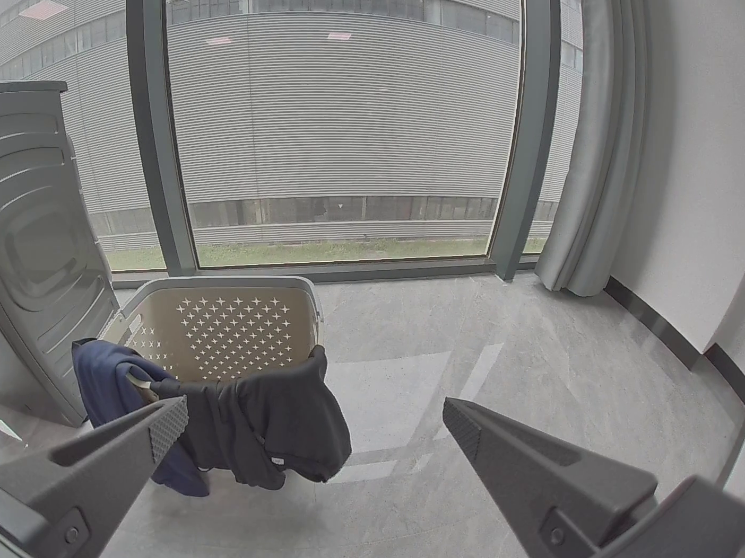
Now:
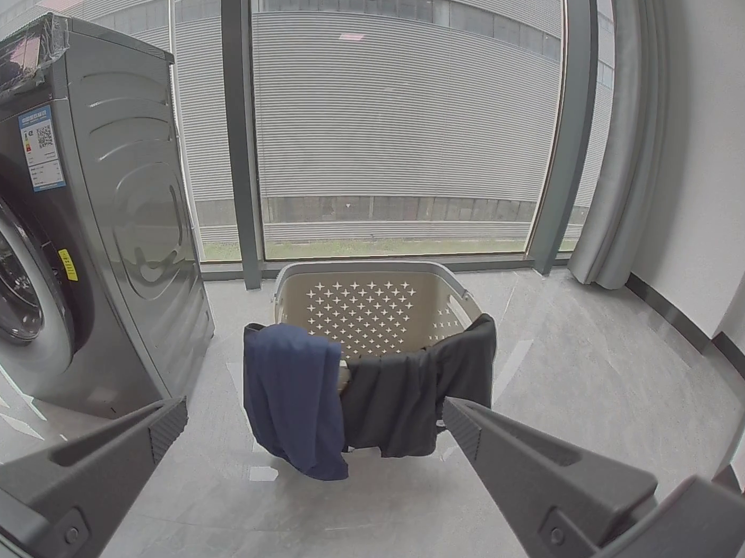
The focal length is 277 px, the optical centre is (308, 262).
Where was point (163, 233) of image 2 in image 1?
[53, 250]
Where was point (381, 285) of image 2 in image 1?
[249, 302]
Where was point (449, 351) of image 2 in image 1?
[248, 388]
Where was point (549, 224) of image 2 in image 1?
[510, 225]
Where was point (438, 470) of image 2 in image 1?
[307, 505]
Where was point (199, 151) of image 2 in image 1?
[126, 163]
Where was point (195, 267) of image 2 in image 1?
[101, 278]
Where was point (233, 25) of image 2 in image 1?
[137, 40]
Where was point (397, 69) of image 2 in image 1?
[317, 64]
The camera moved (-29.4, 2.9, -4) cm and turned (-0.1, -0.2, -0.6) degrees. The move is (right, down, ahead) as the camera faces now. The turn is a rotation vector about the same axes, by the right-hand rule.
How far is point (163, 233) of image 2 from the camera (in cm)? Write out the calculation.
Match in image 1: (53, 250)
Lens distortion: too large to triangulate
Depth by eye ≈ 56.2 cm
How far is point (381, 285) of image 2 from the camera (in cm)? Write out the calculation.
Match in image 1: (249, 302)
Lens distortion: small
Corrected for the turn = (249, 302) rotated by (0.1, 0.2, 0.6) degrees = (250, 301)
Shift in x = 250 - 381 = -131 px
Pixels from centre = 250 - 308 = -58 px
Depth = (focal length · move right - pixels from centre · move ahead) / shift = (277 · (-29.4) - (-58) · (-4)) / (-131) = (-8143.8 - 232) / (-131) = -8375.8 / (-131) = 63.9 cm
